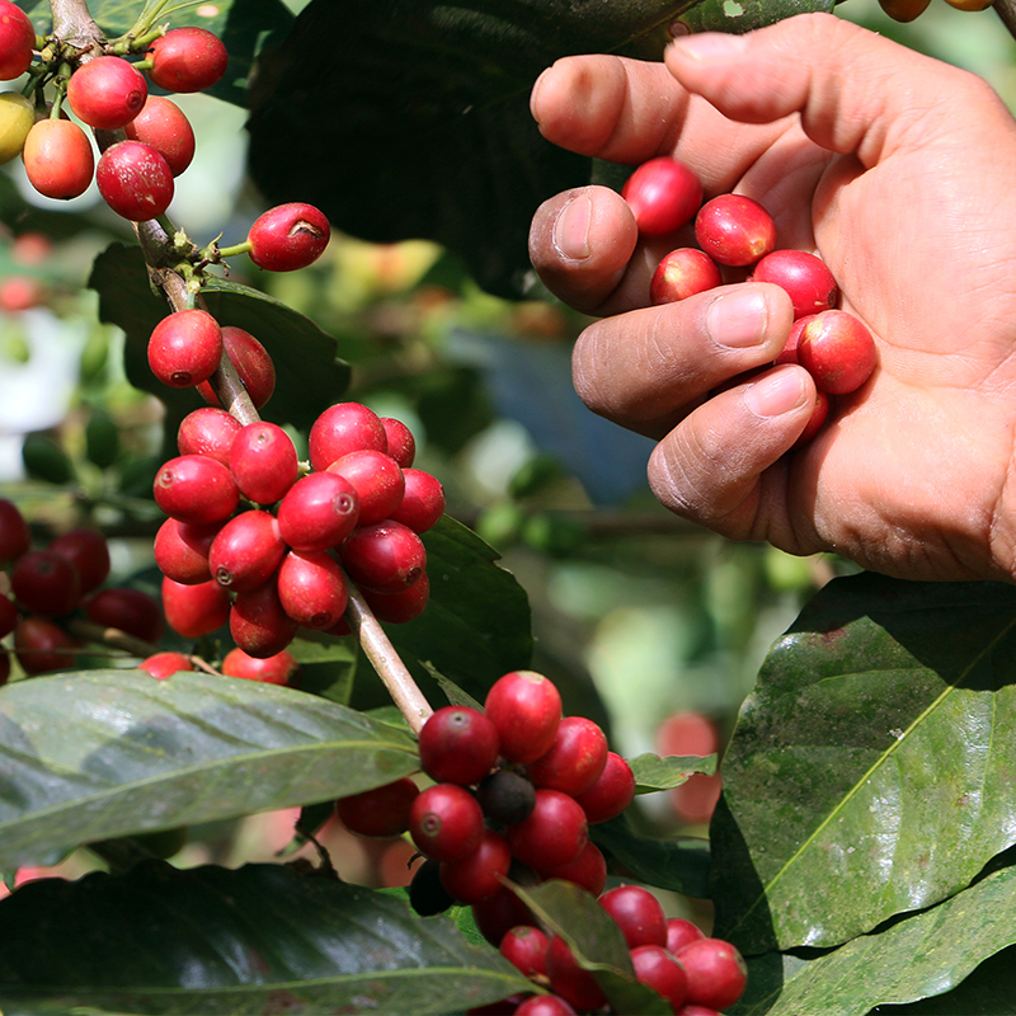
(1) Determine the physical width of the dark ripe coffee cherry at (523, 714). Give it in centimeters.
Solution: 1.4 cm
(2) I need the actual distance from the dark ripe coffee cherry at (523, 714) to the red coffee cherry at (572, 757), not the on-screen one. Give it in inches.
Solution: 0.5 in
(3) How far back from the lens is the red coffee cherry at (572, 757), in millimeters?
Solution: 235 mm
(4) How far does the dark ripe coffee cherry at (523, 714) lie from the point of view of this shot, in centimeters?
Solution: 23.1 cm
